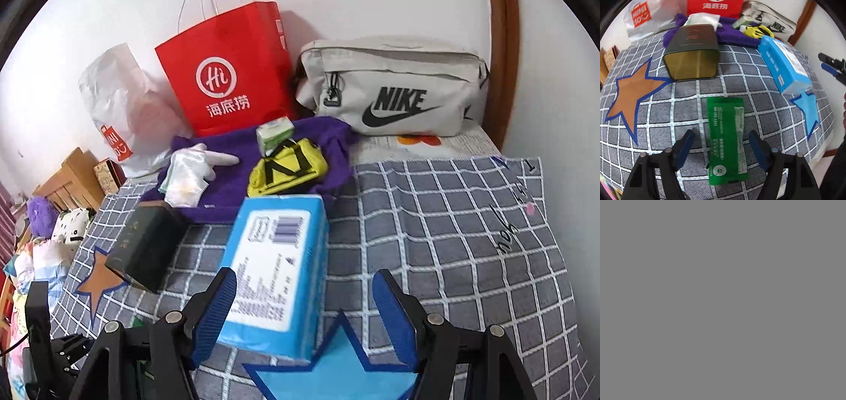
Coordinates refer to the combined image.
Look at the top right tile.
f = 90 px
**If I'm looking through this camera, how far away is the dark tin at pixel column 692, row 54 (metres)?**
0.105

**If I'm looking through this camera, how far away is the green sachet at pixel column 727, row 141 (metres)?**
0.120

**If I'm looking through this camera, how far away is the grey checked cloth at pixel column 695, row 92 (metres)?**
0.144

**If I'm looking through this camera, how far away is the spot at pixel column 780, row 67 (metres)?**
0.157

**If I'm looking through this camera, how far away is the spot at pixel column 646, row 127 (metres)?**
0.108

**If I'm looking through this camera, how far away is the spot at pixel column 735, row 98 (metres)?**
0.148

